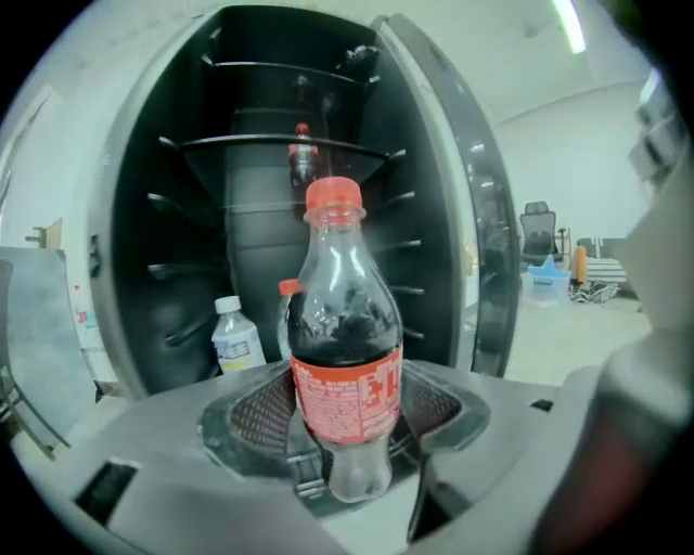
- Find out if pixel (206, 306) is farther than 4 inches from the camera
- Yes
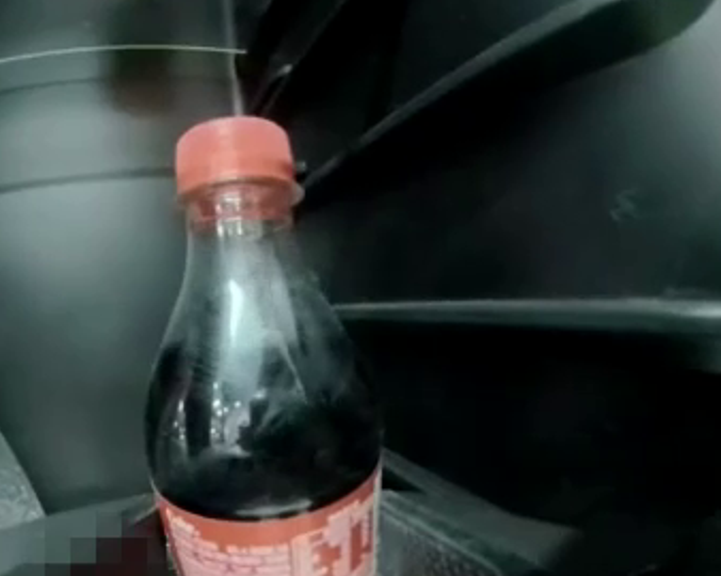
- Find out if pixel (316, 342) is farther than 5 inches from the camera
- No
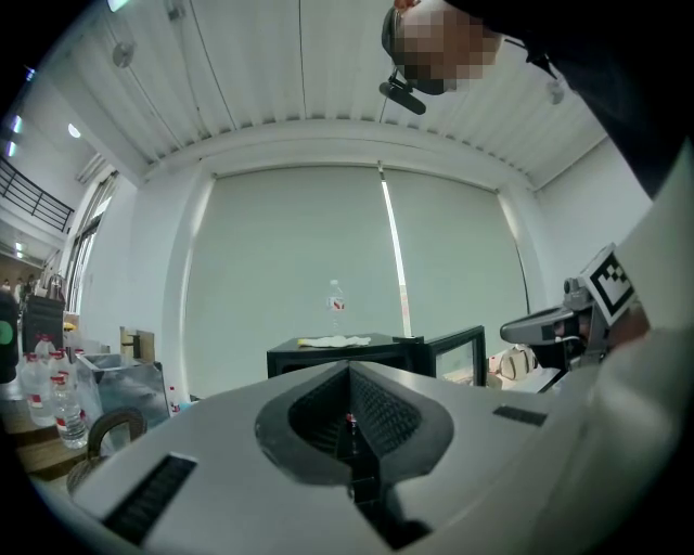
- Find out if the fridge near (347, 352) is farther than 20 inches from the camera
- No
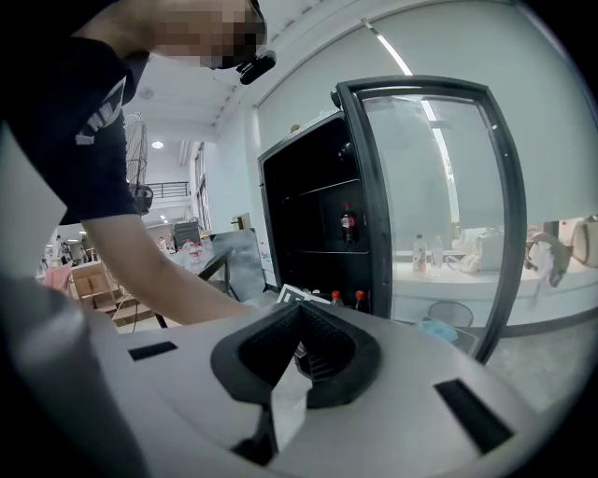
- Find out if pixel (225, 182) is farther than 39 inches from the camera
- Yes
